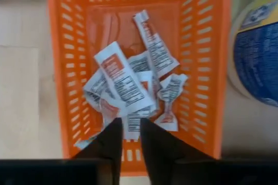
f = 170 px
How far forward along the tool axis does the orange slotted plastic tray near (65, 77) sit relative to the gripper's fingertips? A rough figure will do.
2cm

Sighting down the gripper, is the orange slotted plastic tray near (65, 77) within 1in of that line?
no

